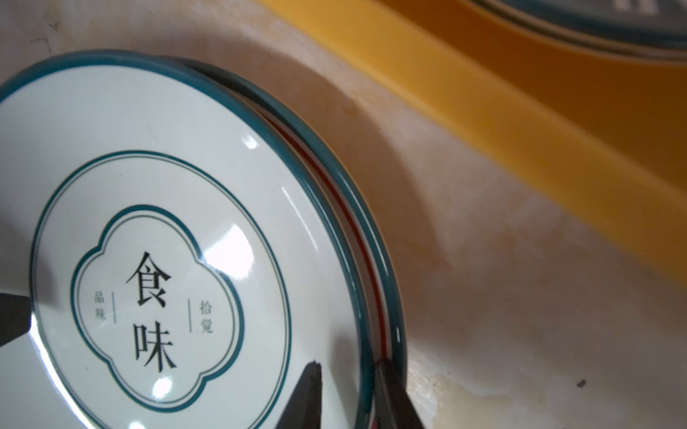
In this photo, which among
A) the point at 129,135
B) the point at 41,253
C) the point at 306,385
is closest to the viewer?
the point at 306,385

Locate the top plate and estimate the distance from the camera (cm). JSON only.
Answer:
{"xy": [163, 218], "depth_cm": 11.9}

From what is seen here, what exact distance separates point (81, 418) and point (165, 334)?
68mm

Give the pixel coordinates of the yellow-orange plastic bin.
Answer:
(523,117)

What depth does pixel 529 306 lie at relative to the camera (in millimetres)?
103

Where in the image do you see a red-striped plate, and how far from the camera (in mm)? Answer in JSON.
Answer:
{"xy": [374, 288], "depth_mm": 90}

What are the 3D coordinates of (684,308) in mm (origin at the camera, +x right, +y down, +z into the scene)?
(112, 29, 92)

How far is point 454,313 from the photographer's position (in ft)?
0.360

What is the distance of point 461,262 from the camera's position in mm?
107

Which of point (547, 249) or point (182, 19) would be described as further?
point (182, 19)

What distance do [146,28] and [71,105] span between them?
0.050m

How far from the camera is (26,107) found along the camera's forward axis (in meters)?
0.104

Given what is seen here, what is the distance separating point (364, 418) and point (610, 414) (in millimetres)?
89

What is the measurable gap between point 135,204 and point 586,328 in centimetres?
18.0

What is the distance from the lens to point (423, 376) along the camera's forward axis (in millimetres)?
115

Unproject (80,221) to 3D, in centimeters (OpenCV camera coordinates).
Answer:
(-11.7, 0.3, 12.8)

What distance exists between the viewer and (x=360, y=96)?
0.110 m

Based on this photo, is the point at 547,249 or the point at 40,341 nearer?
the point at 547,249

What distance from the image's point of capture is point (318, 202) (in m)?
0.087

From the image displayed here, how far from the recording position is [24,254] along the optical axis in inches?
5.29
